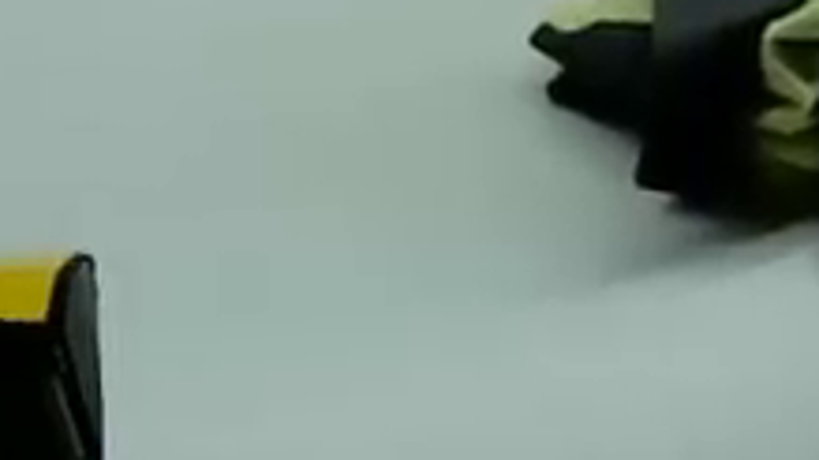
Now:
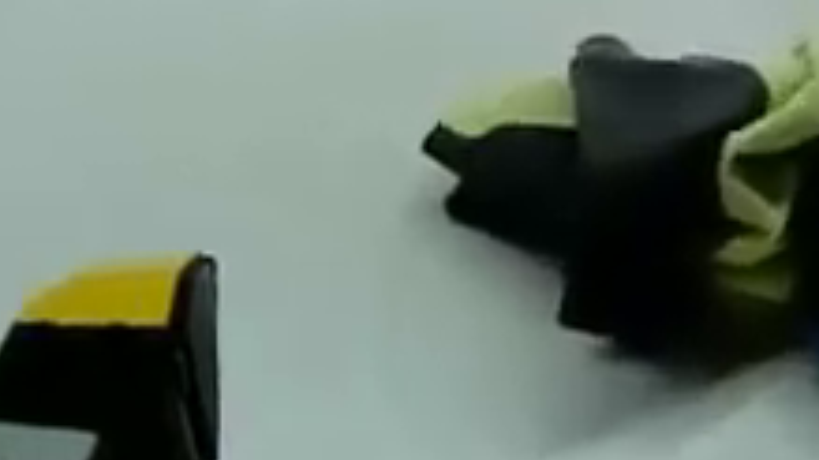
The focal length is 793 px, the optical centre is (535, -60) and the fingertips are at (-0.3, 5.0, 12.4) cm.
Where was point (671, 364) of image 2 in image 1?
[724, 217]
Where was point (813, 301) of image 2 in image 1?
out of view
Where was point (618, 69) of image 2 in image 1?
out of view
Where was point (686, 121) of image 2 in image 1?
[737, 14]
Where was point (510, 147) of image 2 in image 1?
[601, 40]
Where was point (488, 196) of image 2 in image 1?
[588, 83]
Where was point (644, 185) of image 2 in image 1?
[700, 64]
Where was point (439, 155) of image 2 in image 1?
[544, 47]
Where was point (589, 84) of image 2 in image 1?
out of view
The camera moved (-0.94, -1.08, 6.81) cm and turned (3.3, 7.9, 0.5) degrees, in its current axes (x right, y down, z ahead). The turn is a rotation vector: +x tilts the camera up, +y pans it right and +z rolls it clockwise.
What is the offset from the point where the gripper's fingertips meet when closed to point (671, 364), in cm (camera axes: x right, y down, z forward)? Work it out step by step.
Match in image 1: (724, 217)
Lens distortion: too large to triangulate
Estimated depth ≈ 23.9 cm
Right of the camera ≈ 4.6 cm
Down from the camera ≈ 14.4 cm
Offset = (right, down, depth) - fingertips = (4.6, 14.4, 23.9) - (-0.3, 5.0, 12.4) = (4.9, 9.4, 11.5) cm
Would the fingertips close on that exact spot? no
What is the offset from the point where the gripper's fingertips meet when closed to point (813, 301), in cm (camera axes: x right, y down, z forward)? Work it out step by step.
Match in image 1: out of view, so can't triangulate
Estimated depth ≈ 24.7 cm
Right of the camera ≈ 9.8 cm
Down from the camera ≈ 12.8 cm
Offset = (right, down, depth) - fingertips = (9.8, 12.8, 24.7) - (-0.3, 5.0, 12.4) = (10.1, 7.8, 12.3) cm
Would the fingertips close on that exact spot? no
